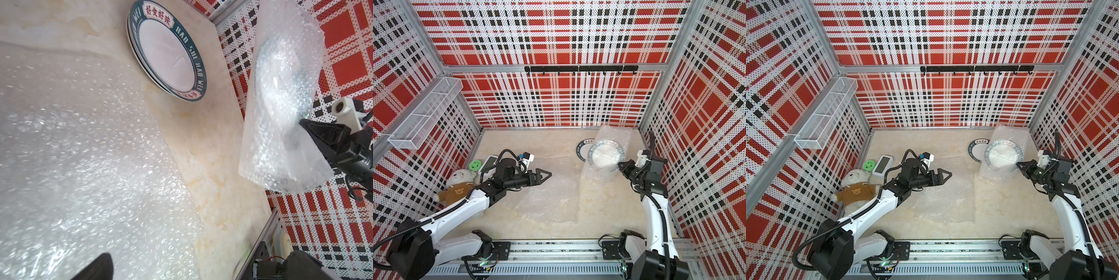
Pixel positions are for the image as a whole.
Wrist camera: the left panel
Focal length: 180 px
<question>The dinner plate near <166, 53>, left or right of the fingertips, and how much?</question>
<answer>left by 7.3 cm</answer>
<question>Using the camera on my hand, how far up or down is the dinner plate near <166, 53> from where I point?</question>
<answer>up by 10.4 cm</answer>
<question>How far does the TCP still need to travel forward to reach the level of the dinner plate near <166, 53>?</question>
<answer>40.1 cm</answer>
